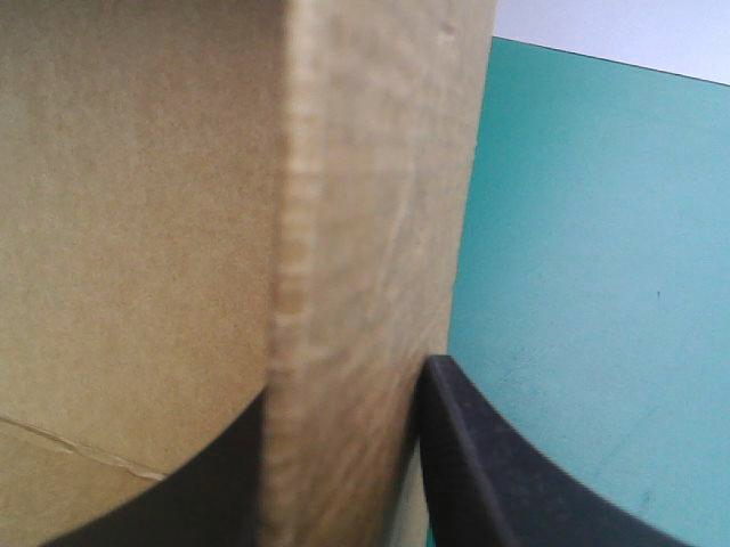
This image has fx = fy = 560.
(1) Is the point at x=694, y=452 less than 810 millimeters out from the lens?
Solution: Yep
(2) Distance of the point at x=666, y=237 from the lens? Answer in millimeters. Tell me briefly.
Solution: 452 millimeters from the camera.
(3) Where in the image do you see the teal-green cover, and how far from the camera (in millimeters)?
Solution: x=570, y=285, 451 millimeters
(4) Tell me the distance from the viewpoint to the box at x=138, y=228. Answer in millimeters. Tell me briefly.
Solution: About 169 millimeters from the camera.
